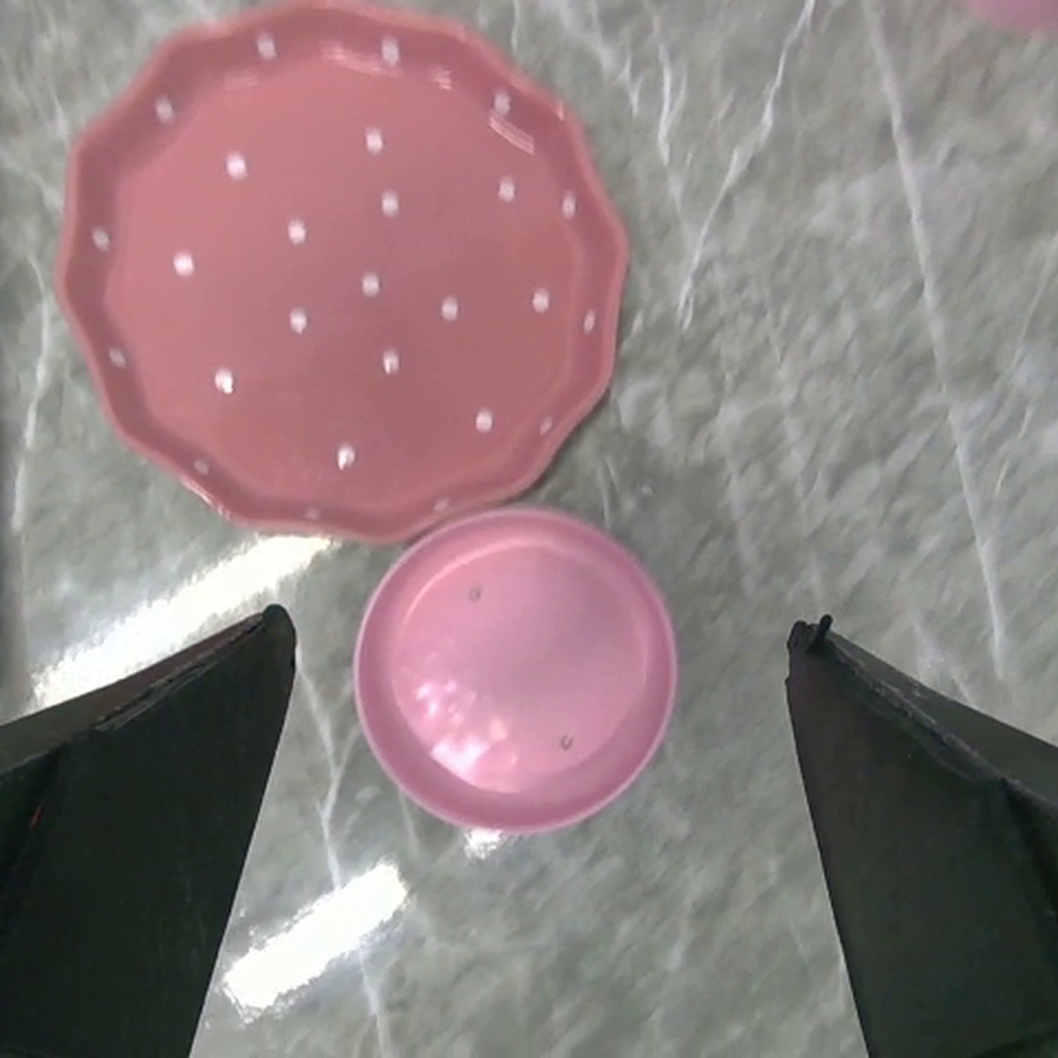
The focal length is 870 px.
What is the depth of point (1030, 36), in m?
0.385
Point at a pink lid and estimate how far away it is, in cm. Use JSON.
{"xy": [514, 651], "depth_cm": 32.2}
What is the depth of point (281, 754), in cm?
31.4
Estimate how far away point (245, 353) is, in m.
0.309
